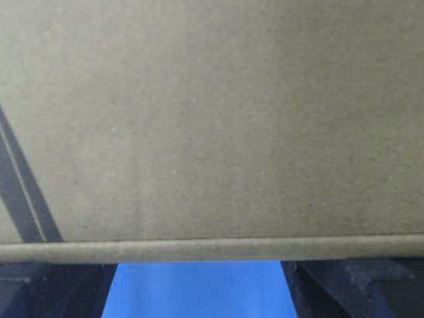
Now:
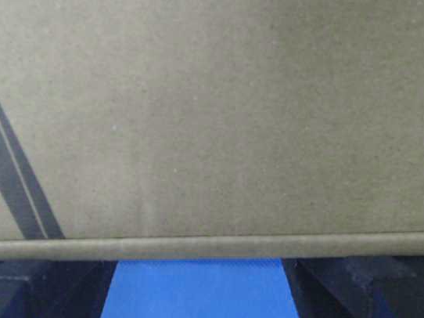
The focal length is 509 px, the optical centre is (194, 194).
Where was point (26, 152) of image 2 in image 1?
moved
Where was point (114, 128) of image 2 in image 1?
moved
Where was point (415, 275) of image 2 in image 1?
on the gripper
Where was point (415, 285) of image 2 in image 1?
on the gripper
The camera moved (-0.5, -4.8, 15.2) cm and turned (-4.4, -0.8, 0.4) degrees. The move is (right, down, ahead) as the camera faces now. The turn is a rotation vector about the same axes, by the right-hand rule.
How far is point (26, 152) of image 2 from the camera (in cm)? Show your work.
In image 1: it moved, so can't triangulate
Depth ≈ 8.7 cm
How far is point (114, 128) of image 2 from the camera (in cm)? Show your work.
In image 1: it moved, so can't triangulate
Depth ≈ 8.4 cm
